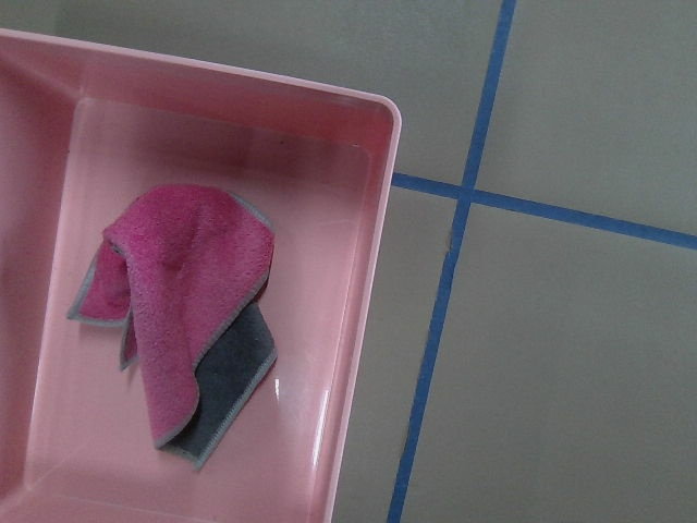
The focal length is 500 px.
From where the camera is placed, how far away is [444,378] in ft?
1.259

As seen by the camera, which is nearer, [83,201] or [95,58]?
[95,58]

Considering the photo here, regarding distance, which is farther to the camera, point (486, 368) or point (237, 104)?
point (486, 368)

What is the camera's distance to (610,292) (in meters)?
0.381

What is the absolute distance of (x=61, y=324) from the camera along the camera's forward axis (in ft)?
1.245

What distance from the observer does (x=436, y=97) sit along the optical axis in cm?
37.4

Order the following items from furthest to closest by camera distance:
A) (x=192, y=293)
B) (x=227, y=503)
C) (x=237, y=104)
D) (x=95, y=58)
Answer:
(x=227, y=503) > (x=192, y=293) > (x=237, y=104) > (x=95, y=58)

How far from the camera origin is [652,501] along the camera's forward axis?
388mm

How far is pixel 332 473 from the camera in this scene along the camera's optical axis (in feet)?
0.939

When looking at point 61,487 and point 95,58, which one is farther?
point 61,487

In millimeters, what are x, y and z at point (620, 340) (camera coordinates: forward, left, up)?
(383, -206, -61)

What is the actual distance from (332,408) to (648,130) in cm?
31.3

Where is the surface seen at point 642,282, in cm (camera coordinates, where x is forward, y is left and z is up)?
(38.1, -22.1, -1.7)

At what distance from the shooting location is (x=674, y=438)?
1.268ft

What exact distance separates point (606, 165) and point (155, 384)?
0.359m

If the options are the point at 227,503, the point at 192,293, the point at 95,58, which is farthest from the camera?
the point at 227,503

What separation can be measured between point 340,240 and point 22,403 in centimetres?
26.4

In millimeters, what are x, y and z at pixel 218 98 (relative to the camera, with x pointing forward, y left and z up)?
(323, 84, 103)

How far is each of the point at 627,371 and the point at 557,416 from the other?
0.064 m

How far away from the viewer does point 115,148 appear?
1.222 feet

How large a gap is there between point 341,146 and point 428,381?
0.189 meters

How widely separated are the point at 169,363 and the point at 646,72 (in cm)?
40.0

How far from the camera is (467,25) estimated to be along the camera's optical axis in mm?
371
